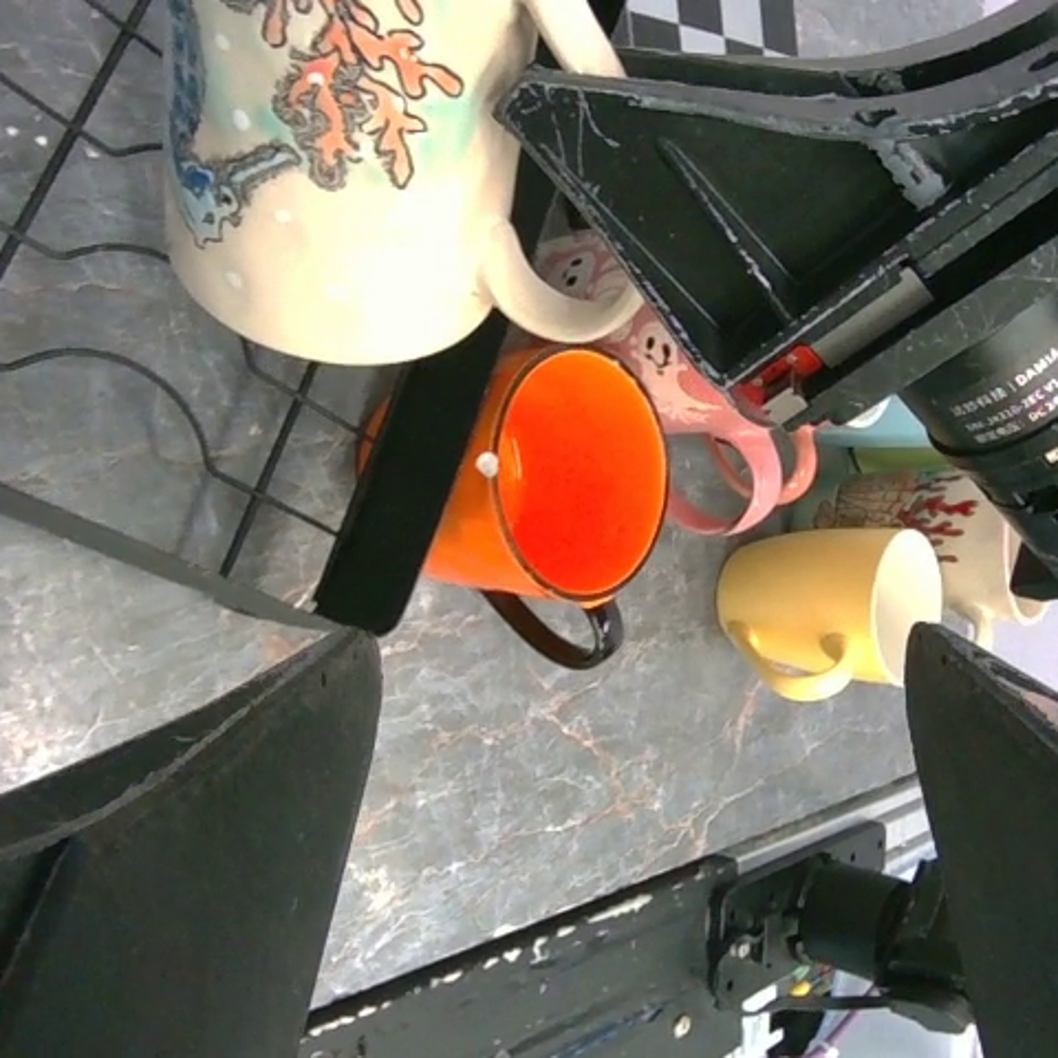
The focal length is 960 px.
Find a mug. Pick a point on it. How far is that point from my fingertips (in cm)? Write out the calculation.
Where the fingertips would meet: pixel (637, 651), depth ~ 14.9 cm
Mug: pixel (832, 589), depth ~ 47.7 cm
Forward = object depth - fingertip depth = 47.7 - 14.9 = 32.8 cm
Right of the fingertips ~ 9.3 cm
Down from the fingertips ~ 1.0 cm
Straight-line distance = sqrt(forward**2 + right**2 + down**2) = sqrt(32.8**2 + 9.3**2 + 1.0**2) = 34.1 cm
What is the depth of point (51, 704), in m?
0.283
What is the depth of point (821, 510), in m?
0.578
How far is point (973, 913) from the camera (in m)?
0.118
